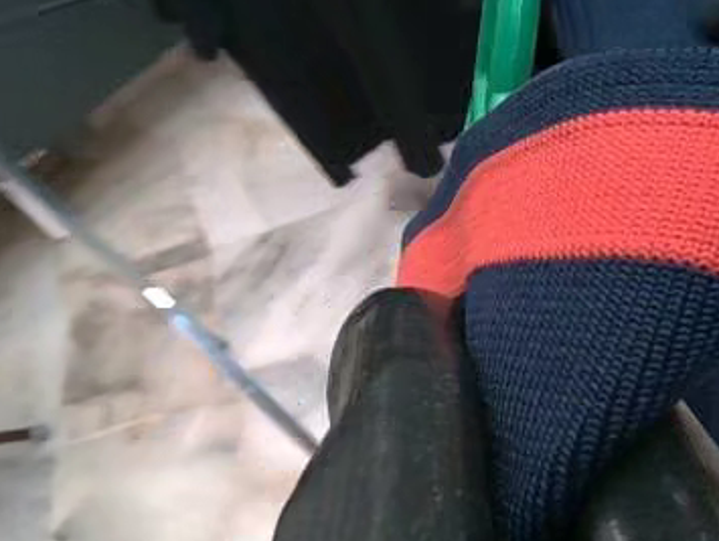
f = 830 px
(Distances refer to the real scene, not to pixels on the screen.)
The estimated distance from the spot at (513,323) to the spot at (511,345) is 2 mm.
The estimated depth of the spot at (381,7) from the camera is 985 mm.
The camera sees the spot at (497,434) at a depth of 64 mm.
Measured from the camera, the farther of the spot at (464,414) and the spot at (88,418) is the spot at (88,418).
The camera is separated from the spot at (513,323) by 67 mm.
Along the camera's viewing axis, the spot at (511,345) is 67 mm out.
